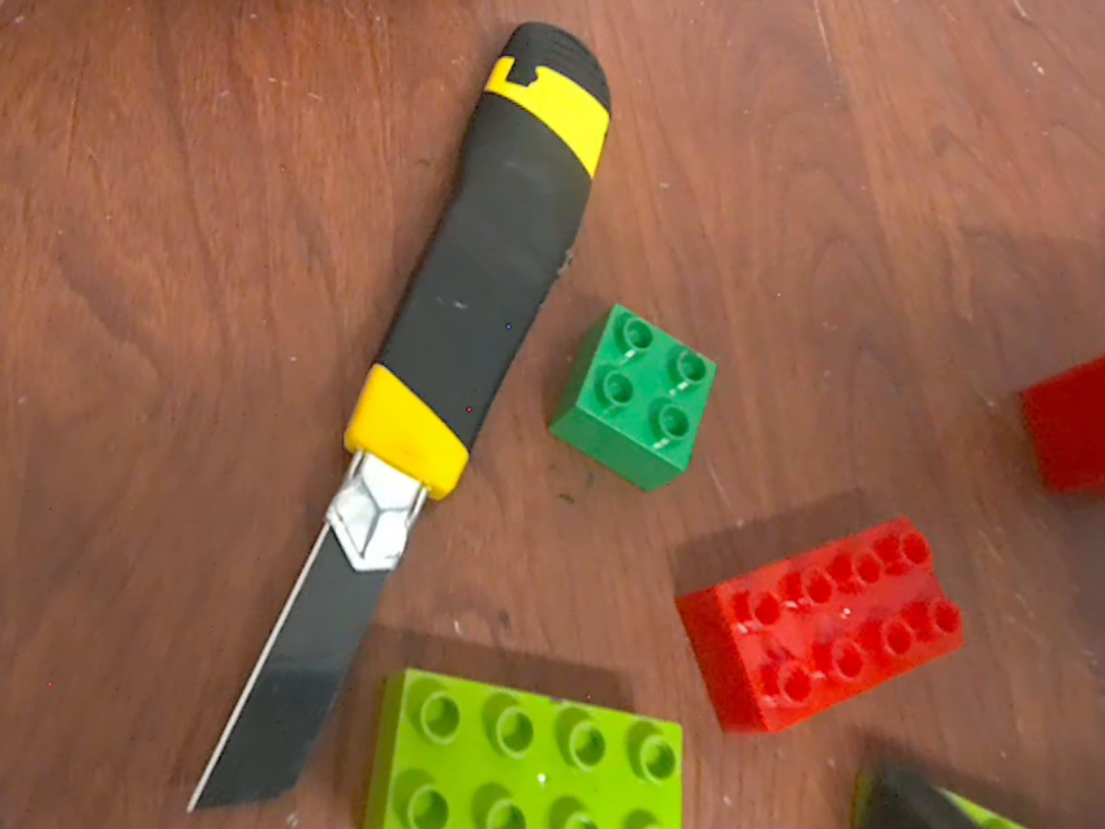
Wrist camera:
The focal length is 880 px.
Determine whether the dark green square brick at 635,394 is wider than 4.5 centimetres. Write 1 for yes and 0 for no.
0

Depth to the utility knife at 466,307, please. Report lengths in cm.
Depth: 22.1 centimetres.

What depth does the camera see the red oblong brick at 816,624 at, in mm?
212 millimetres, roughly.

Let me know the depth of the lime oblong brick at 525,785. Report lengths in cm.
It's 17.7 centimetres away.

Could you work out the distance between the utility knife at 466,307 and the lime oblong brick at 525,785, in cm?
Roughly 10.1 centimetres.

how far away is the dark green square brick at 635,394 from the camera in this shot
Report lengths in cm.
It's roughly 21.7 centimetres from the lens.

